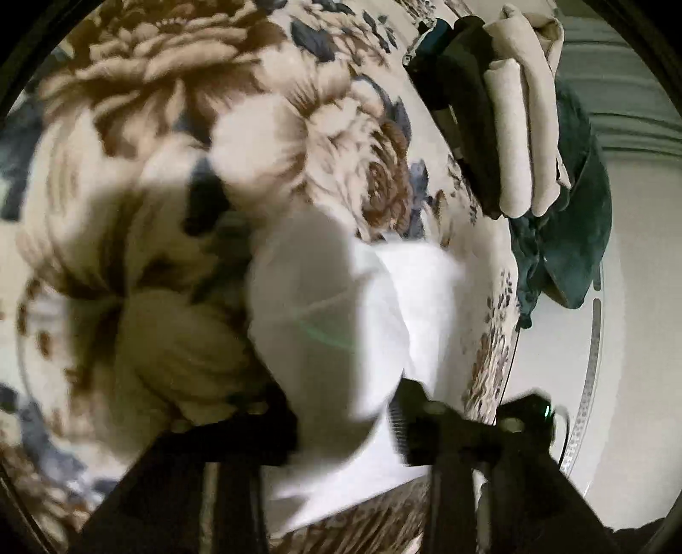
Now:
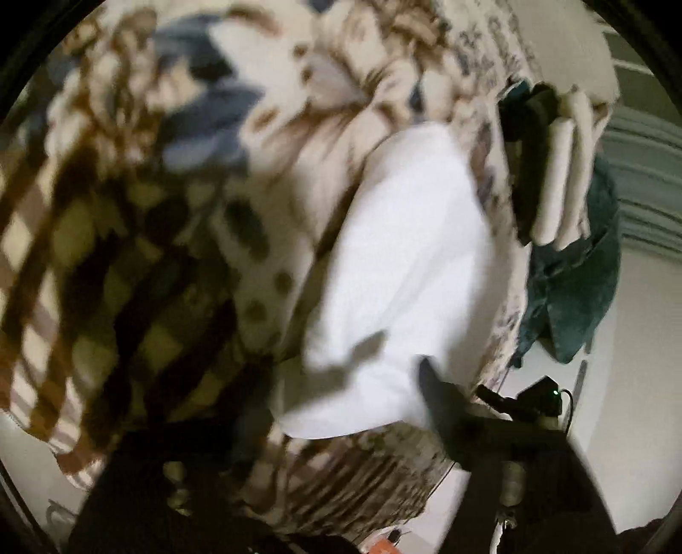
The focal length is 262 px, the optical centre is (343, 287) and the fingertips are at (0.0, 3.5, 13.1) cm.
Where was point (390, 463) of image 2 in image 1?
[381, 515]
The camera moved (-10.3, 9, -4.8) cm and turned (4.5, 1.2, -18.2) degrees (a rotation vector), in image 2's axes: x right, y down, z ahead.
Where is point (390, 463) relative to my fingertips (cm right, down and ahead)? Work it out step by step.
Match in image 1: (381, 515)
Lens distortion: too large to triangulate
Estimated depth ≈ 25.1 cm
Right of the camera ≈ 5.4 cm
Down from the camera ≈ 20.4 cm
From the fingertips = (right, down, depth) - fingertips = (5.4, 20.4, 25.1) - (0.0, 3.5, 13.1) = (5.4, 16.9, 12.0) cm
If I closed now, would that point be between the fingertips? no
